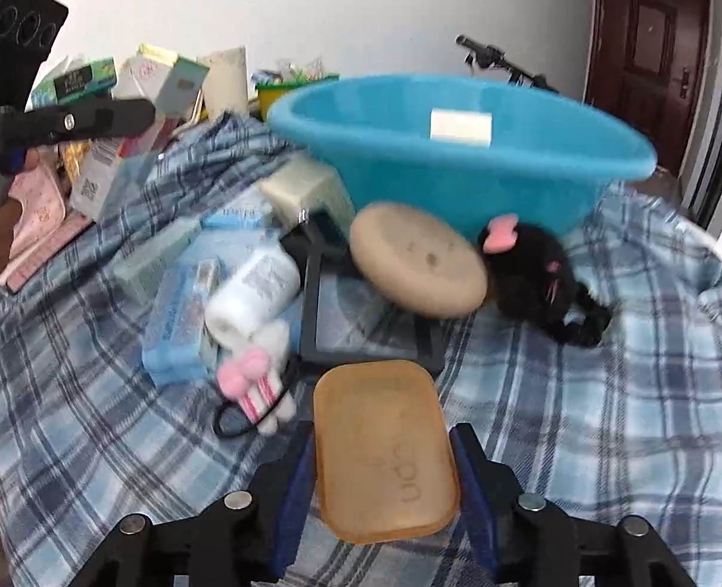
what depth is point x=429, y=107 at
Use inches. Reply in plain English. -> The estimated depth of point x=429, y=107 from the camera is 16.8 inches.
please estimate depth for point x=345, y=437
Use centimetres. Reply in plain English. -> Relative to the camera, point x=345, y=437 sits at a depth of 10.6 centimetres.
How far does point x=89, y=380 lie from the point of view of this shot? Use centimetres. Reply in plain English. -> From the viewpoint of this photo, point x=89, y=380 is 19.3 centimetres away.
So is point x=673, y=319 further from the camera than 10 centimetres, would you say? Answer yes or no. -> Yes.
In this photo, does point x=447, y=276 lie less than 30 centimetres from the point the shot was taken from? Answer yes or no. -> Yes.
